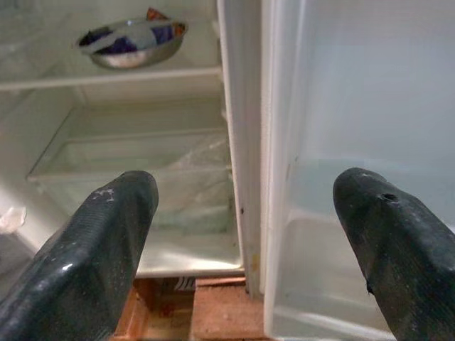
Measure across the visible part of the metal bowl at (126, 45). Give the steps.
Actual size ≈ 14.5 cm
Edges: (91, 59), (185, 23)
Size in pixels = √((185 - 91)² + (59 - 23)²) = 101 px
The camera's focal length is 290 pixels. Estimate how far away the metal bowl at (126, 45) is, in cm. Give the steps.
Distance from the camera = focal length · actual size / size in pixels = 290 · 14.5 / 101 = 41.6 cm
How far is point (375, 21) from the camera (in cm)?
17.5
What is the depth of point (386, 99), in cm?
21.5
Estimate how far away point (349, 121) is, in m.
0.238
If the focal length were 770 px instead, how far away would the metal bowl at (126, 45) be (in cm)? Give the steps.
Distance from the camera = focal length · actual size / size in pixels = 770 · 14.5 / 101 = 110.5 cm
